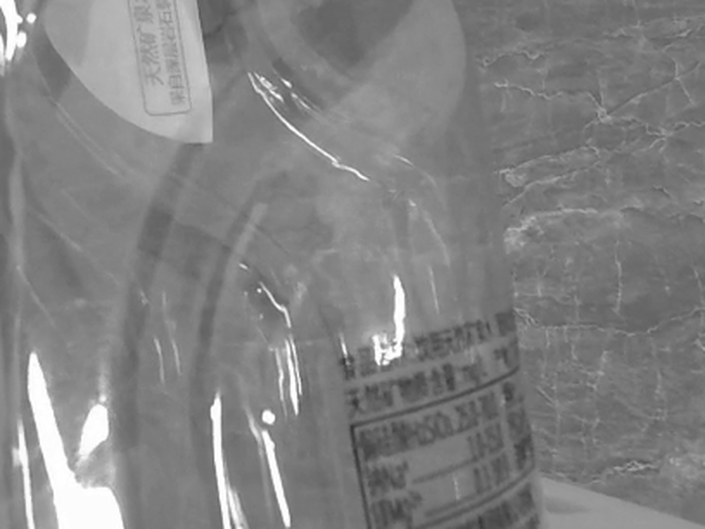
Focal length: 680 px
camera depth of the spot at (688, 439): 9 inches
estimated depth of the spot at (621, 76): 12 inches
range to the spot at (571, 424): 10 inches
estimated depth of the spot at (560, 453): 10 inches
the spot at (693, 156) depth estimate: 11 inches
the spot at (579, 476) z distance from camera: 10 inches
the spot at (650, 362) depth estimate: 10 inches
